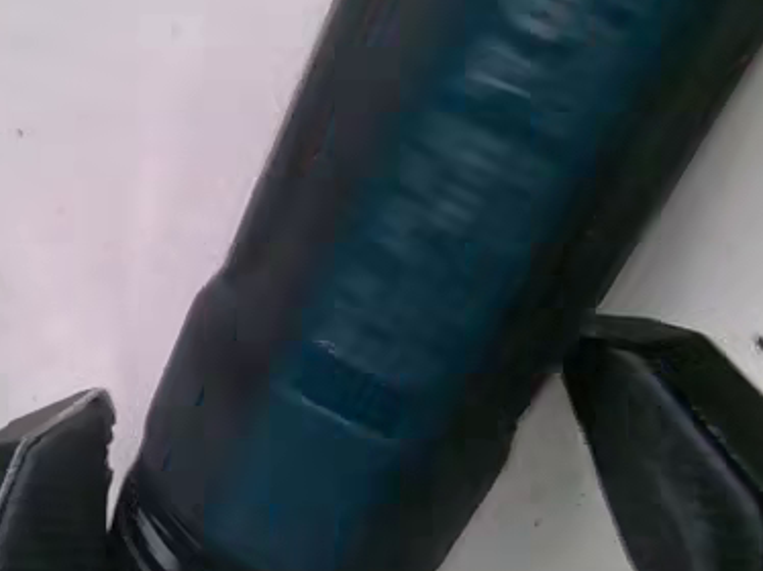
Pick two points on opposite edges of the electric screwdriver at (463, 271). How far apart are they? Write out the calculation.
True span ≈ 3.5 cm
Edge pixels: (272, 153), (572, 338)
Apparent span = sqrt((572 - 272)^2 + (338 - 153)^2) = 352 px
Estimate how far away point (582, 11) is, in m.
0.064
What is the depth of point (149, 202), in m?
0.112
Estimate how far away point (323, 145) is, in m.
0.075
